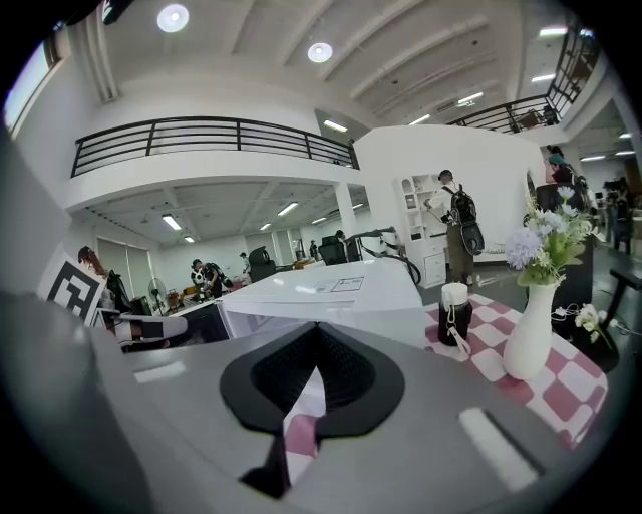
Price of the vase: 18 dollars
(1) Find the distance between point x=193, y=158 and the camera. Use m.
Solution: 1.54
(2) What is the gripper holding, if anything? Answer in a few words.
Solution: Nothing that can be seen
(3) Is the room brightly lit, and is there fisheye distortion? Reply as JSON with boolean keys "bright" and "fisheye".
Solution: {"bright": true, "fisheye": true}
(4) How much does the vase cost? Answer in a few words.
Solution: 18 dollars
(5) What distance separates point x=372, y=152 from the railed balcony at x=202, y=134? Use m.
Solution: 3.17
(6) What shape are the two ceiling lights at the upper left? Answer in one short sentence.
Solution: The two ceiling lights are round.
